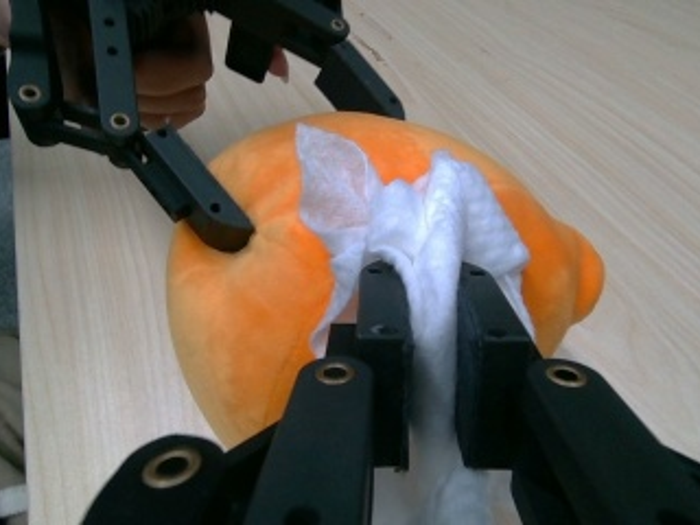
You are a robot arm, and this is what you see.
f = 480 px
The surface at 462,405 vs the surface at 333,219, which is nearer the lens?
The surface at 462,405.
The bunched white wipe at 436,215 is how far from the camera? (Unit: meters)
0.097 metres.
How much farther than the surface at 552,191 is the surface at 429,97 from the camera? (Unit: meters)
0.069 metres.
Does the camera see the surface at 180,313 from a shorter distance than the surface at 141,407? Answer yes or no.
Yes.
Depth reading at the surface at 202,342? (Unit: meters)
0.112 metres.
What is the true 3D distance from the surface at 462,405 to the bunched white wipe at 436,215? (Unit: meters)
0.038 metres.
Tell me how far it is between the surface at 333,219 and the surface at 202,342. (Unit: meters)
0.042 metres.
